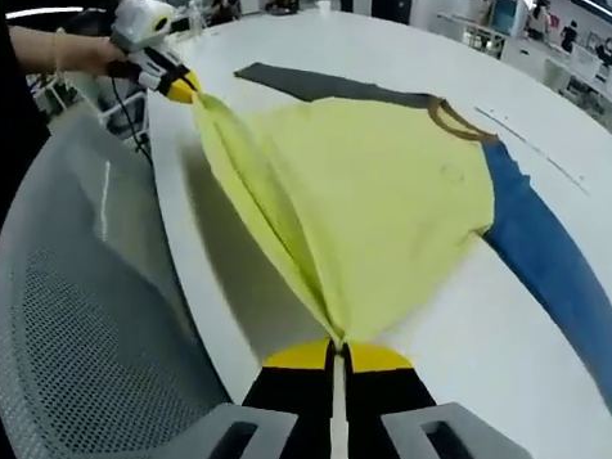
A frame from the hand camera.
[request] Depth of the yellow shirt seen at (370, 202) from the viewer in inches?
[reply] 10.9
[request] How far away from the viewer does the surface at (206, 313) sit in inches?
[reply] 8.8
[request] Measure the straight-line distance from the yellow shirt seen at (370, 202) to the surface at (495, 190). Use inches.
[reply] 6.7
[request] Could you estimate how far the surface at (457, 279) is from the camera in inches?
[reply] 8.7
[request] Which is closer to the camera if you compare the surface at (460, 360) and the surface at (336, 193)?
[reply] surface at (460, 360)
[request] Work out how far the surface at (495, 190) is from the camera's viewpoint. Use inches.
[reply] 11.0
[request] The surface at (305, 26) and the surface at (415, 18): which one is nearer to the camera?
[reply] surface at (305, 26)
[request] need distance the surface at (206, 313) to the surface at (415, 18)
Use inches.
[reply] 120.0
